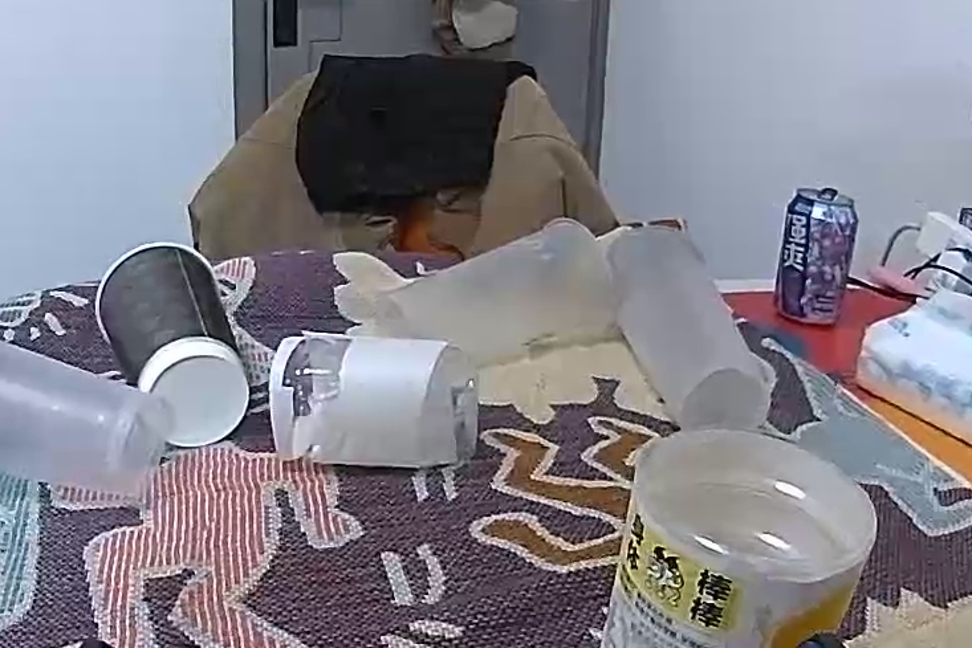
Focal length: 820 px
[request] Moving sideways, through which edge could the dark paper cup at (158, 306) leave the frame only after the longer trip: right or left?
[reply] right
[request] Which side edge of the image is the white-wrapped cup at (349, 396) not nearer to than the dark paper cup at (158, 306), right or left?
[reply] left
